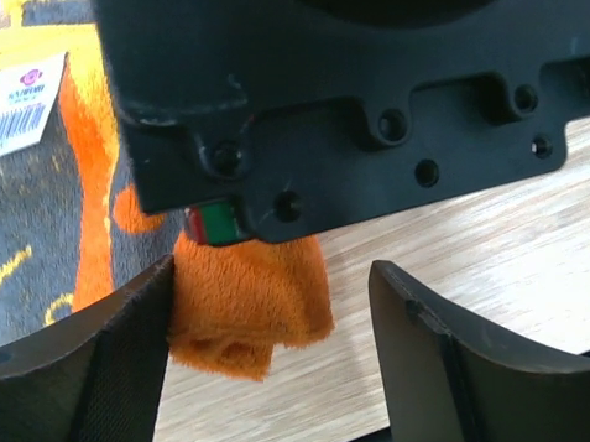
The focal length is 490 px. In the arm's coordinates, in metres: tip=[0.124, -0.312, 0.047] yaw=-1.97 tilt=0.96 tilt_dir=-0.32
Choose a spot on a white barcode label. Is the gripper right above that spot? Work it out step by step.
White barcode label: at (22, 95)
Spot straight below the gripper: (278, 275)
Gap right in the image ≈ -0.098 m
Gap up in the image ≈ 0.064 m
Image right, in the arm's axes = (cos(yaw), sin(yaw)) = (cos(-1.97), sin(-1.97)) = (-0.389, -0.921)
Image up, in the arm's axes = (-sin(yaw), cos(yaw)) = (0.921, -0.389)
Move = gap right · image right + gap up · image up = -0.098 · (-0.389, -0.921) + 0.064 · (0.921, -0.389) = (0.097, 0.065) m
Goal = tip + move = (0.124, -0.312) + (0.097, 0.065) = (0.221, -0.247) m
Distance to move = √(0.097² + 0.065²) = 0.117 m
Lined up (within 0.02 m)? 0.117 ≥ 0.02, so no
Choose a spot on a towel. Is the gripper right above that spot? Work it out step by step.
Towel: at (22, 237)
Spot straight below the gripper: (278, 275)
Gap right in the image ≈ -0.101 m
Gap up in the image ≈ 0.012 m
Image right, in the arm's axes = (cos(yaw), sin(yaw)) = (cos(-1.97), sin(-1.97)) = (-0.389, -0.921)
Image up, in the arm's axes = (-sin(yaw), cos(yaw)) = (0.921, -0.389)
Move = gap right · image right + gap up · image up = -0.101 · (-0.389, -0.921) + 0.012 · (0.921, -0.389) = (0.050, 0.088) m
Goal = tip + move = (0.124, -0.312) + (0.050, 0.088) = (0.174, -0.224) m
Distance to move = √(0.050² + 0.088²) = 0.101 m
Lined up (within 0.02 m)? 0.101 ≥ 0.02, so no
